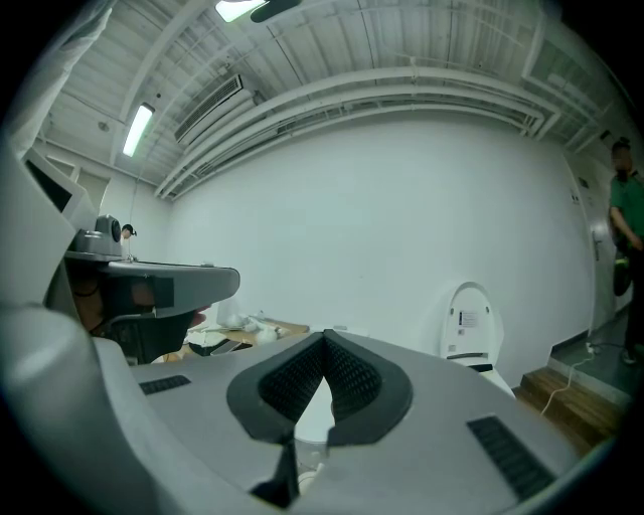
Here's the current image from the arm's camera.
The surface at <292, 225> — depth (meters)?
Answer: 1.28 m
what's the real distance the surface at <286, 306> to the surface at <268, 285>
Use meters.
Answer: 0.25 m
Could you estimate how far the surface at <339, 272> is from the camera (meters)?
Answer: 1.08 m
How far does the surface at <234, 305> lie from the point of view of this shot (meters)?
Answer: 1.38 m
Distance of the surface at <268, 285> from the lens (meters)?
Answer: 1.28 m
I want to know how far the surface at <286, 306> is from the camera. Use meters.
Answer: 1.18 m
